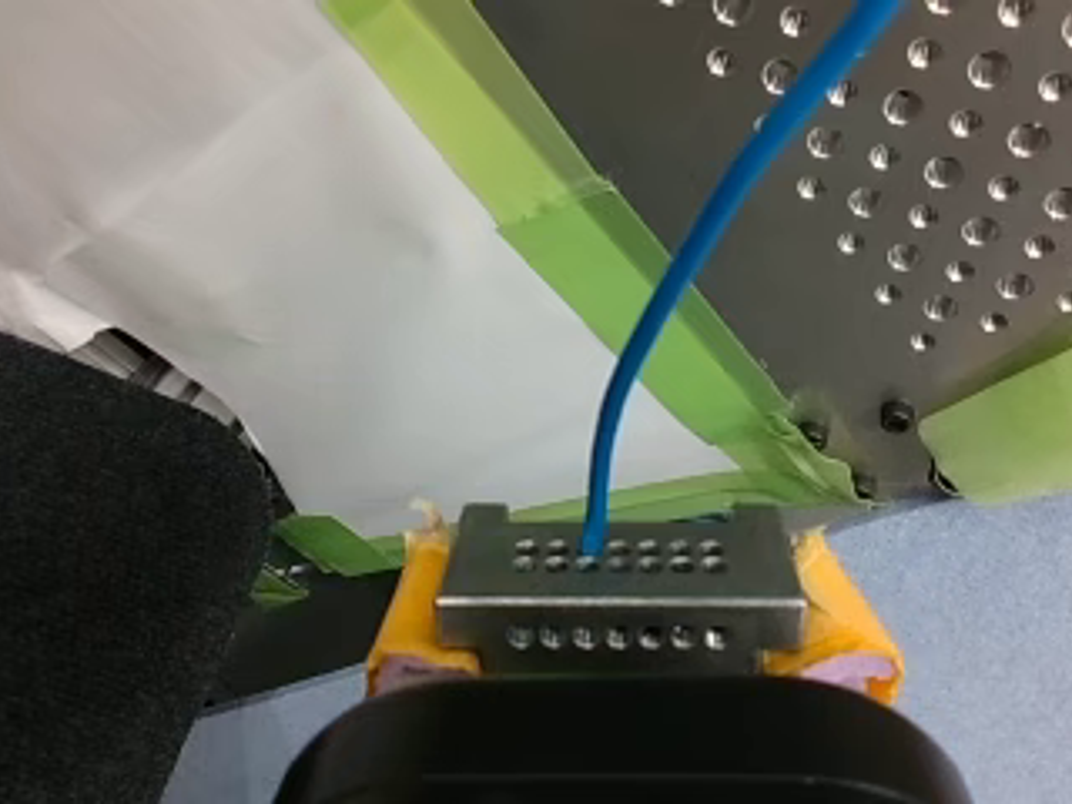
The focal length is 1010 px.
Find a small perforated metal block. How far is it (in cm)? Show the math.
Pixel: (671, 604)
Edge pixels: (443, 589), (798, 589)
Span in the image = 798 - 443 = 355 px
Real span ≈ 3.9 cm
Distance from the camera = focal length · real span / span in the image = 1010 · 3.9 / 355 = 11.1 cm
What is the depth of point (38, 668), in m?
0.435
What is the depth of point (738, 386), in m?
0.326
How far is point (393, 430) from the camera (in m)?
0.426
